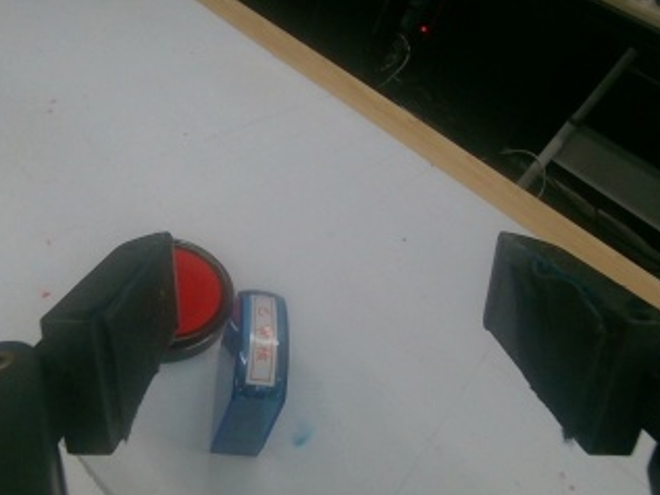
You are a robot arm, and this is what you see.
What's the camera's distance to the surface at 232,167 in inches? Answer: 12.5 inches
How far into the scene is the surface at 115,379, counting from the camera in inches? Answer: 2.7 inches
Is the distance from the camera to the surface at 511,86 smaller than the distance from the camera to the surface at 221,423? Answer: no
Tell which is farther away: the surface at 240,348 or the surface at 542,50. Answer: the surface at 542,50
